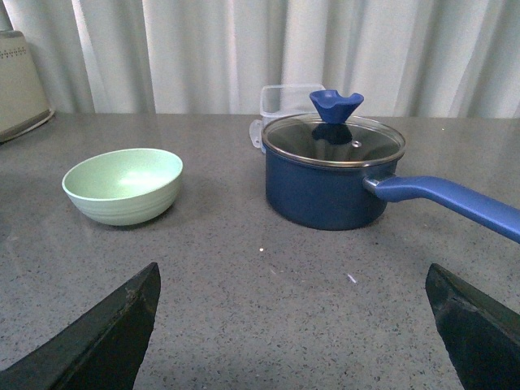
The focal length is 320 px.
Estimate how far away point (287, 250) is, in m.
0.347
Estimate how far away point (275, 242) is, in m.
0.360
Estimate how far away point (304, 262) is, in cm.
33.2
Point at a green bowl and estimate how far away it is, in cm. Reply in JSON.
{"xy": [121, 184], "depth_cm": 43.8}
